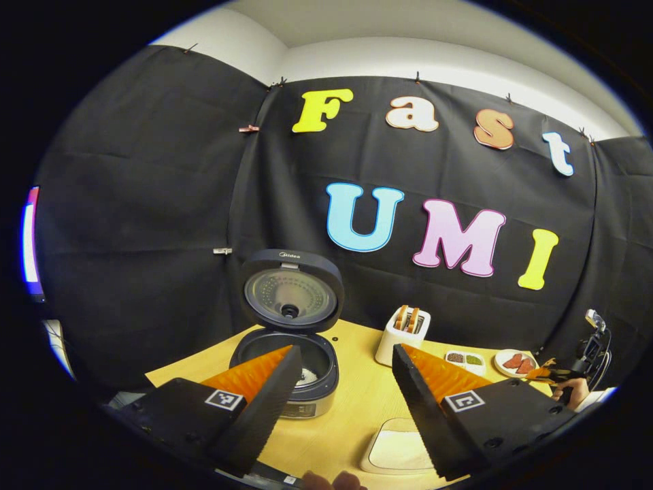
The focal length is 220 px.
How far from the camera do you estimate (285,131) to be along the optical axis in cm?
103.0

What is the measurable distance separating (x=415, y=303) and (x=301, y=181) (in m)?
0.822

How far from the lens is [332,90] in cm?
91.3

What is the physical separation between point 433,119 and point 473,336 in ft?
3.772

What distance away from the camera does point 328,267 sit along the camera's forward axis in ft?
1.371

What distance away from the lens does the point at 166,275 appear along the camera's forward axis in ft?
2.542

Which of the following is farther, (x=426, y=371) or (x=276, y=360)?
(x=276, y=360)

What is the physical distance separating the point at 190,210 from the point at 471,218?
3.995ft

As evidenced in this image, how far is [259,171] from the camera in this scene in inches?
42.55

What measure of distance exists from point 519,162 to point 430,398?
106.6 centimetres

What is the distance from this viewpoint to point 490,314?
2.371 feet

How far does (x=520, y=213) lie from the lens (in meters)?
0.640

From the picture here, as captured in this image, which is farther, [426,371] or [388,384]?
[388,384]

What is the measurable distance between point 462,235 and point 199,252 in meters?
1.177

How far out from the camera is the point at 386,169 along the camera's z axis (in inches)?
34.03

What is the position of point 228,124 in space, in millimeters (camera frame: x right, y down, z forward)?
(-545, -715, 917)

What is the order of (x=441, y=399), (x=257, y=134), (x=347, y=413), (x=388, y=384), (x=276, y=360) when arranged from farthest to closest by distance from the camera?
(x=257, y=134) > (x=388, y=384) > (x=347, y=413) > (x=276, y=360) > (x=441, y=399)

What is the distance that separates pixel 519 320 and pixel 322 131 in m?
1.413

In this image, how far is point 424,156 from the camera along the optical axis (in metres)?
0.795

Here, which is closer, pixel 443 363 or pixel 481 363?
pixel 443 363

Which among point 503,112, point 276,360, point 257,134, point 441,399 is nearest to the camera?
point 441,399

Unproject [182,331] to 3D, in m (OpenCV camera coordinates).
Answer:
(-0.728, 0.465, 0.833)

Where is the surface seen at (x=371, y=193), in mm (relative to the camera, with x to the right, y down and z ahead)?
(188, -249, 899)
